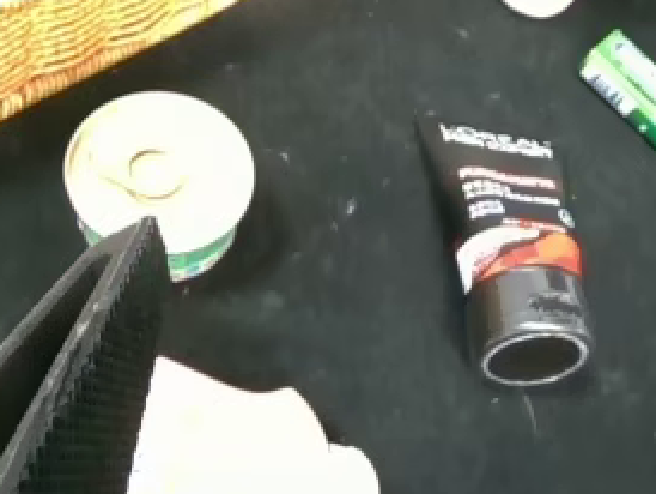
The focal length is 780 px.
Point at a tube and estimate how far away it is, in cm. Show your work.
Position in the image: (496, 169)
Edges: (459, 259), (573, 231)
Size in pixels = √((573 − 459)² + (259 − 231)²) = 117 px
True size ≈ 4.8 cm
Distance from the camera = focal length × true size / size in pixels = 780 × 4.8 / 117 = 32.0 cm
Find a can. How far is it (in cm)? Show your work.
Position in the image: (156, 157)
Edges: (73, 141), (242, 214)
Size in pixels = √((242 − 73)² + (214 − 141)²) = 184 px
True size ≈ 6.4 cm
Distance from the camera = focal length × true size / size in pixels = 780 × 6.4 / 184 = 27.1 cm
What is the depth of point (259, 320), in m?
0.303
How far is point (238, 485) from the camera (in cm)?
25.1
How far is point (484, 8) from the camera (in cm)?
40.3
